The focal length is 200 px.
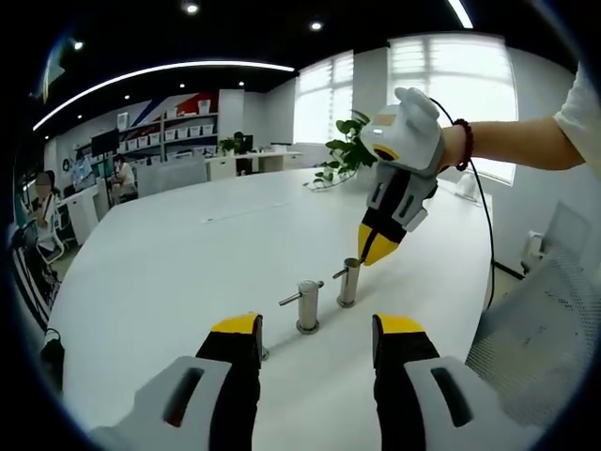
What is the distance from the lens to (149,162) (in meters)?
3.35

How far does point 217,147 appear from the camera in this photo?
170.26 inches

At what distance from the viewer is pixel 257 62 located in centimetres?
274.8

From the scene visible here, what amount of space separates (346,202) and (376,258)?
45.6 cm

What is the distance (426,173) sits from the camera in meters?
0.17

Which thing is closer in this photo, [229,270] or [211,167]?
[229,270]

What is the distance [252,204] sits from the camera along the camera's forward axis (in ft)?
1.99

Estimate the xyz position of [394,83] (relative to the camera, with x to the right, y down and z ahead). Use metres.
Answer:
(1.093, -1.971, 1.978)

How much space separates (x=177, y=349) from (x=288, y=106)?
4831 millimetres

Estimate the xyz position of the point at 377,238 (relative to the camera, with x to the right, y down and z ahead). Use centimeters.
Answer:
(7.3, 1.0, 21.9)

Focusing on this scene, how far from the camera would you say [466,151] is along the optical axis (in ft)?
0.54

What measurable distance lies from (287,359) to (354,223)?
0.38 metres

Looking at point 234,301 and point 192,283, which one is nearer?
point 234,301

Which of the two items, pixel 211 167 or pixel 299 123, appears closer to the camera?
pixel 211 167

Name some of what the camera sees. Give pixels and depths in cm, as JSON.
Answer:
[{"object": "bright office", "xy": [188, 151], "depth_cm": 393.4}]

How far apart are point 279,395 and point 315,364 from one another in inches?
2.00

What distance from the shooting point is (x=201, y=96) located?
145.53 inches

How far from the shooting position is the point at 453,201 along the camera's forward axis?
0.81m
